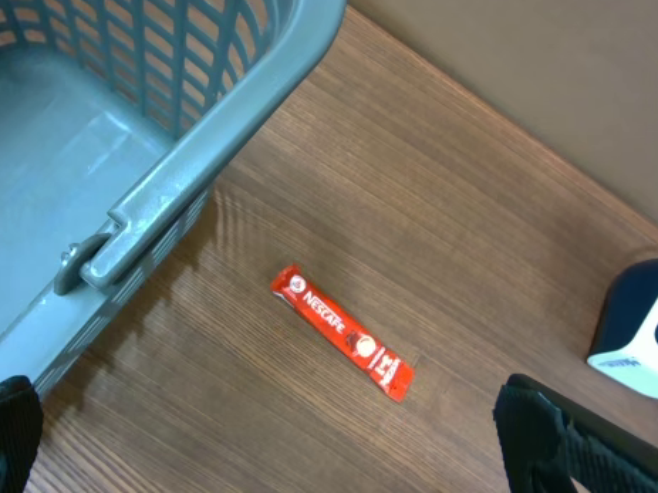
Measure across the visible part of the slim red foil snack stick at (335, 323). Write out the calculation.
Physical span ~ 15.6 cm
Opposite edges: (280, 274), (407, 388)
Apparent span = sqrt((407 - 280)**2 + (388 - 274)**2) = 171 px
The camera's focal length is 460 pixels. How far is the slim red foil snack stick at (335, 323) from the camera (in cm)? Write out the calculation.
Depth = focal length * physical span / apparent span = 460 * 15.6 / 171 = 42.0 cm
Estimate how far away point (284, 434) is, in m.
0.399
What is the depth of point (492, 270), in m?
0.469
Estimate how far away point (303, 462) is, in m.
0.395
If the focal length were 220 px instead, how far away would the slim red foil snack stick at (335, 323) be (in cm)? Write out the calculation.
Depth = focal length * physical span / apparent span = 220 * 15.6 / 171 = 20.1 cm
